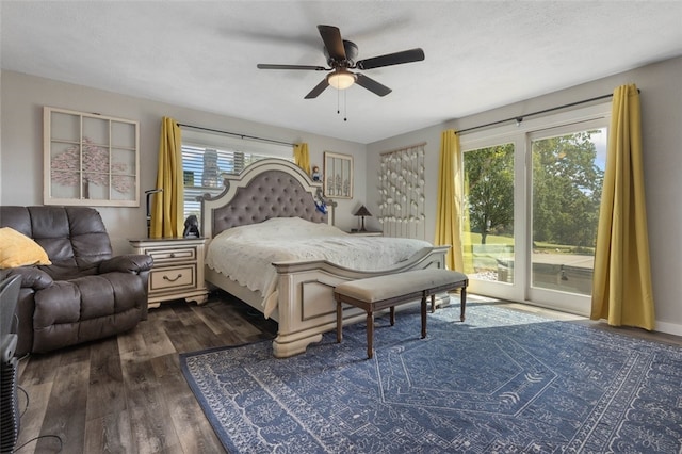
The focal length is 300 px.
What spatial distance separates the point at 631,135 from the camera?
2865 mm

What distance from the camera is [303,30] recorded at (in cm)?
228

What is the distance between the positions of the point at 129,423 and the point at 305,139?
4.30 m

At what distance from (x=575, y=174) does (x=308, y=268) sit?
10.6 ft

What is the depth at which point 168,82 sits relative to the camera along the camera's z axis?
3.19 meters

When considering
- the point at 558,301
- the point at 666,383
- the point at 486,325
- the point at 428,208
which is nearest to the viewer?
the point at 666,383

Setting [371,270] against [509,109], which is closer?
[371,270]

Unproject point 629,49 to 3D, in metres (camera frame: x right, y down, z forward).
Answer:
(2.44, -1.50, 2.57)

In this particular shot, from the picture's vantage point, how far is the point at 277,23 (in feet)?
7.22

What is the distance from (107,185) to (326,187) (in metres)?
3.05

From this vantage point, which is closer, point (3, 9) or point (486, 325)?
point (3, 9)

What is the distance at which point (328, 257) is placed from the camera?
2602mm

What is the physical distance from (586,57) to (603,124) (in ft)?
2.90

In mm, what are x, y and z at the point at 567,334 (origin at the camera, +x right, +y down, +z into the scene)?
(2053, 971, 2758)

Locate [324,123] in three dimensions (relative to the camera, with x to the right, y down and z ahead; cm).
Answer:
(-25, -156, 456)

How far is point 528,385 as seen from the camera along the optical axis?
6.28ft

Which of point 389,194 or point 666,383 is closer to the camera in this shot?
point 666,383

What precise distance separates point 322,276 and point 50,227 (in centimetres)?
266

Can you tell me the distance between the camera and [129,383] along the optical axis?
1903mm

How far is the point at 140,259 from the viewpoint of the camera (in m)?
2.78

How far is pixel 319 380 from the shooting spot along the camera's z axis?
196 cm

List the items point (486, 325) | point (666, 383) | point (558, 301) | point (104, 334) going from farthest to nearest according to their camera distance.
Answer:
point (558, 301)
point (486, 325)
point (104, 334)
point (666, 383)

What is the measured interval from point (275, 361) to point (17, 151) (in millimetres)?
3331
